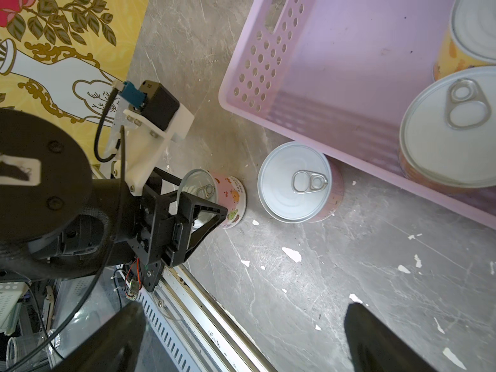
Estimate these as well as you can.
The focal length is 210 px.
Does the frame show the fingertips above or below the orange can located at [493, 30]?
below
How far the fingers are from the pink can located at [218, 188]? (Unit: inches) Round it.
7
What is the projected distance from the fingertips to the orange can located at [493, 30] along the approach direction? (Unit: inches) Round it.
4
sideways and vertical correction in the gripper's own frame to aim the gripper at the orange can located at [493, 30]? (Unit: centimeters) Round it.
17 right, 11 up
